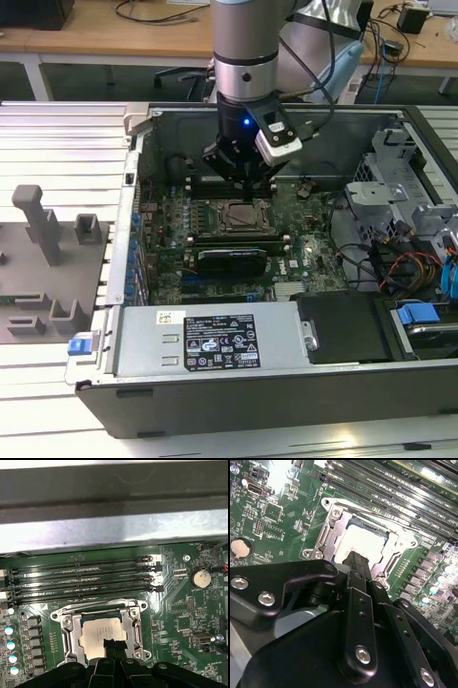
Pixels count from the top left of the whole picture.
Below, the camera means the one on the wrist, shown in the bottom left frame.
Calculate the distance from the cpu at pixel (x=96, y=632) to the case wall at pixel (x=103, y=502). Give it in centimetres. 16.7
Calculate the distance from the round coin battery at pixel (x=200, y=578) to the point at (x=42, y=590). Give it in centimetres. 16.9
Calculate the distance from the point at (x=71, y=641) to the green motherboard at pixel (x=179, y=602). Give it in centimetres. 12.5
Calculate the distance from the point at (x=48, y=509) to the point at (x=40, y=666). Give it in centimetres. 19.4
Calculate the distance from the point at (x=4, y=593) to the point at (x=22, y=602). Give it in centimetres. 2.3
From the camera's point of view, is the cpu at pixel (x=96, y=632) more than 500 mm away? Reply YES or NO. NO
